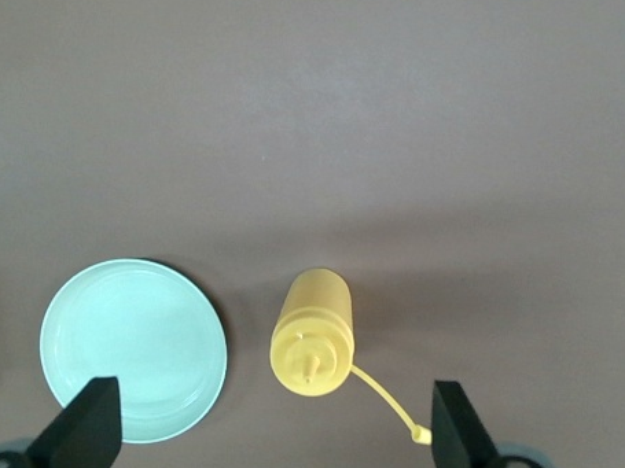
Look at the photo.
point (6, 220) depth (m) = 0.572
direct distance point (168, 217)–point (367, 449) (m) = 0.326
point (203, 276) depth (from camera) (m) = 0.566
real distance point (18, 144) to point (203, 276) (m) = 0.242
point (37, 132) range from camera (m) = 0.555
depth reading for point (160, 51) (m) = 0.533
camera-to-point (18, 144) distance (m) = 0.558
